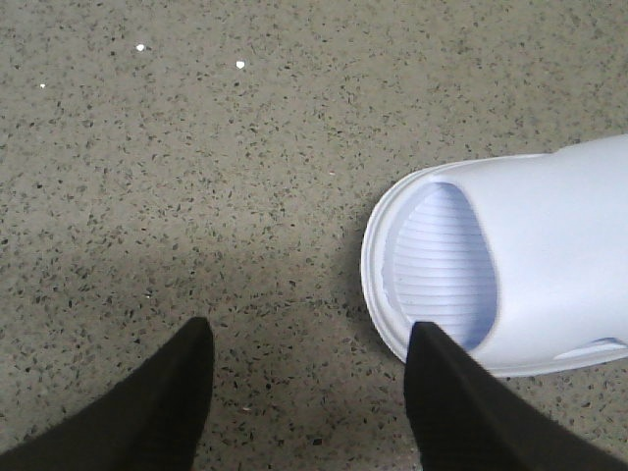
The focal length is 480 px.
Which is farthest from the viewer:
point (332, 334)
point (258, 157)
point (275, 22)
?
point (275, 22)

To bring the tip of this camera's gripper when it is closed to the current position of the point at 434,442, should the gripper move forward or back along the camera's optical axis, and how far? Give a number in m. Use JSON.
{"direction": "back", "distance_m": 0.020}

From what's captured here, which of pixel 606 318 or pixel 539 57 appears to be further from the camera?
pixel 539 57

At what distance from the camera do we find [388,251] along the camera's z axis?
0.198 metres

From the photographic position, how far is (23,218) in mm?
219

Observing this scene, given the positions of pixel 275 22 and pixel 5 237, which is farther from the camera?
pixel 275 22

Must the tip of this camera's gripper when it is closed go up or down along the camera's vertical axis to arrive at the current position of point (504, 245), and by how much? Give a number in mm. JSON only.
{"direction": "up", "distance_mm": 21}

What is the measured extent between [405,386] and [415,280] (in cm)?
9.0

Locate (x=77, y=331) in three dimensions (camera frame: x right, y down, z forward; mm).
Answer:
(-99, 48, 204)

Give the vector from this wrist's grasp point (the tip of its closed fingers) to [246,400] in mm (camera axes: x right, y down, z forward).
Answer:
(-28, 43, 84)

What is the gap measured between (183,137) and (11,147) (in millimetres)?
79

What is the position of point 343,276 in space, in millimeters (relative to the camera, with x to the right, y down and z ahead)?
(14, 28, 224)

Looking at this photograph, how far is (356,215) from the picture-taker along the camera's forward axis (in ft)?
0.774

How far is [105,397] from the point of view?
0.078m

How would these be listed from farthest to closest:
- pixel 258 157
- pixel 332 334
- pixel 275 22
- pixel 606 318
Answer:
pixel 275 22 > pixel 258 157 > pixel 332 334 > pixel 606 318

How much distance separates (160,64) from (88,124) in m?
0.049

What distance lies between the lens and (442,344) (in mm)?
100

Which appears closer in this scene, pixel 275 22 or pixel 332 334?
pixel 332 334

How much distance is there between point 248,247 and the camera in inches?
8.83

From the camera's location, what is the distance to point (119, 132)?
24.0 centimetres

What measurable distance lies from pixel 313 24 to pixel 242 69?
51mm

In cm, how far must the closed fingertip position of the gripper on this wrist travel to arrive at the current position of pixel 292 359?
9.6

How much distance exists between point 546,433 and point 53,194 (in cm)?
22.1

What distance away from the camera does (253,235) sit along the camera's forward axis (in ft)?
0.744

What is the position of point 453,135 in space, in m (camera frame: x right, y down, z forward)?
(0.074, -0.043, 0.258)

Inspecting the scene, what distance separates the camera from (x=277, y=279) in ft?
0.723

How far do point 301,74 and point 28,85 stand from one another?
138mm
